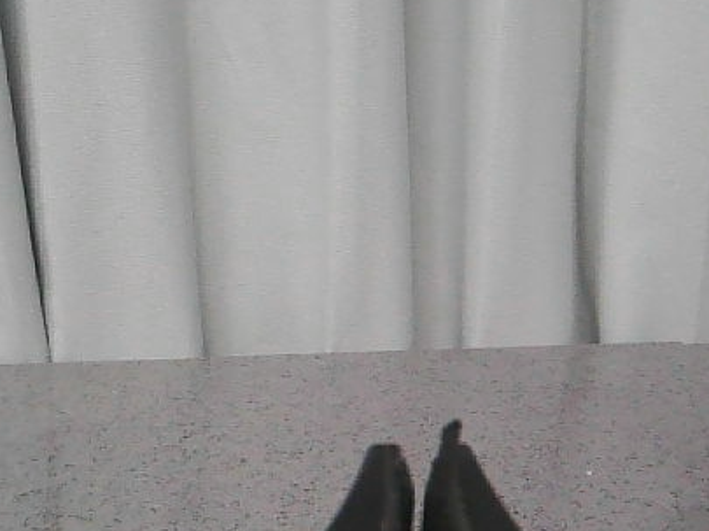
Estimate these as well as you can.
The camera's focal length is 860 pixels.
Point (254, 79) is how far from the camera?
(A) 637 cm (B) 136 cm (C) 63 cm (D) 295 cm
C
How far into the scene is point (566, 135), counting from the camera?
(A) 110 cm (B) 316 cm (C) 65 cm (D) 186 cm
C
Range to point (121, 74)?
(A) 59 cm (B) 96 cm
A
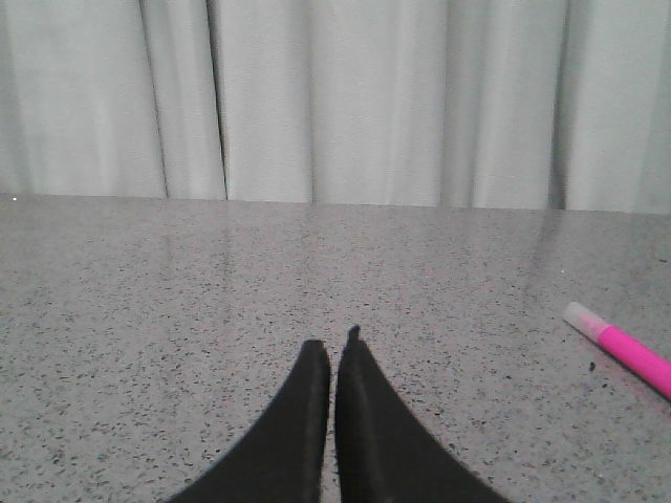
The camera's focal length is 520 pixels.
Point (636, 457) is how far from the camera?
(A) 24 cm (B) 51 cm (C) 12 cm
A
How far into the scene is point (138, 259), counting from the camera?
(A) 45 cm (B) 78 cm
A
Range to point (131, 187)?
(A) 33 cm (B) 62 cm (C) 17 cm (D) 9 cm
B
